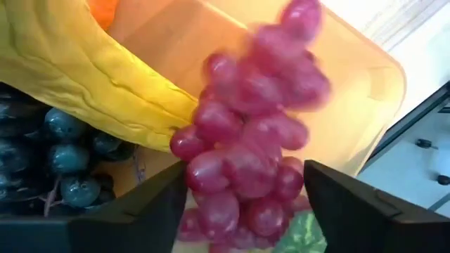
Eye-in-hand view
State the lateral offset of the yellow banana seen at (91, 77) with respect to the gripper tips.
left: 0.060 m
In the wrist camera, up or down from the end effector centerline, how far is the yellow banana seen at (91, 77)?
up: 0.045 m
